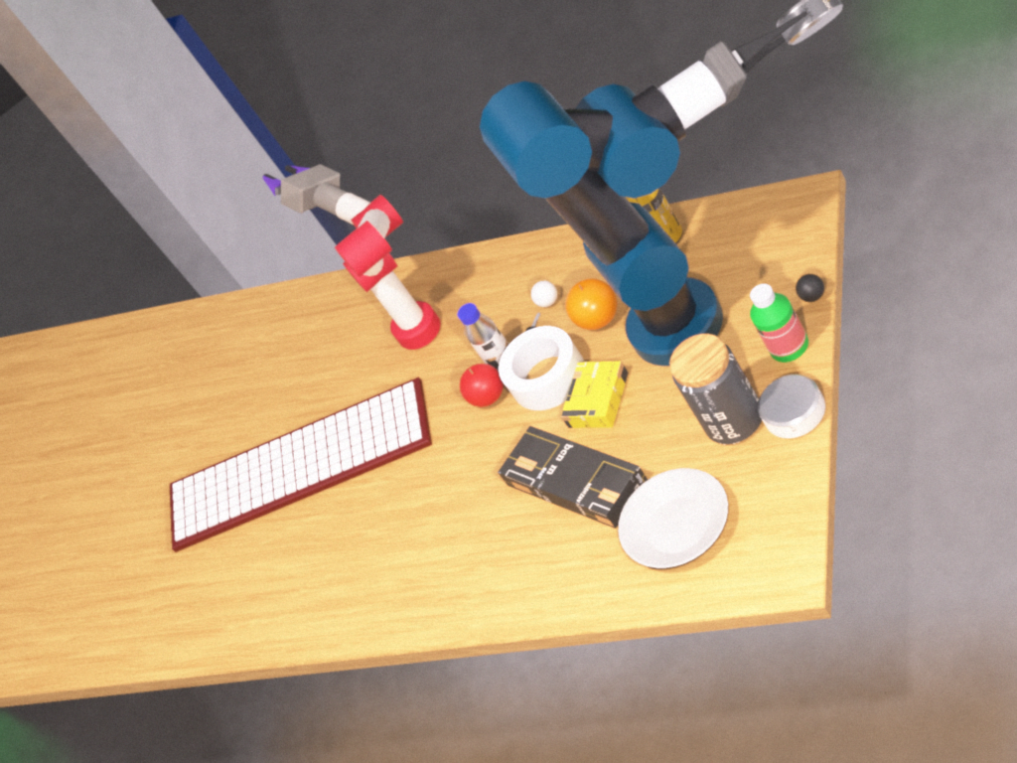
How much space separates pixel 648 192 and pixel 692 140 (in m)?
1.59

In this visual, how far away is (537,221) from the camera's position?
13.738 ft

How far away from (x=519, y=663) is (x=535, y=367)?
2.660ft

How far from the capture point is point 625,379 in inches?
110.88

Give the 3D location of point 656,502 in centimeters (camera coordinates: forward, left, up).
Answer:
(265.9, -19.9, -16.1)

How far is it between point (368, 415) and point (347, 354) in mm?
162

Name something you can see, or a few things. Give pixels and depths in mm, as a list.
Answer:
- box [571, 476]: 2710 mm
- keyboard [299, 464]: 2973 mm

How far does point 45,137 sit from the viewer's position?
5161 mm

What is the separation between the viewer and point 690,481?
104.16 inches

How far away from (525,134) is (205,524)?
2.878 ft

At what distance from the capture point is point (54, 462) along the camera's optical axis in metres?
3.24

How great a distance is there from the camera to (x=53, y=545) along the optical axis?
312.2cm

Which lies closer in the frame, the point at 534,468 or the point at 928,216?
the point at 534,468

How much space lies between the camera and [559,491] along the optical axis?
270.3 cm

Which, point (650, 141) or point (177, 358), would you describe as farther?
point (177, 358)

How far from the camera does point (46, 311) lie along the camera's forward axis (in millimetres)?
4721

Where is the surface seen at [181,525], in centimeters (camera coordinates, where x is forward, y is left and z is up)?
(300.3, 49.4, -21.7)

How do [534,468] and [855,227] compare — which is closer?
[534,468]
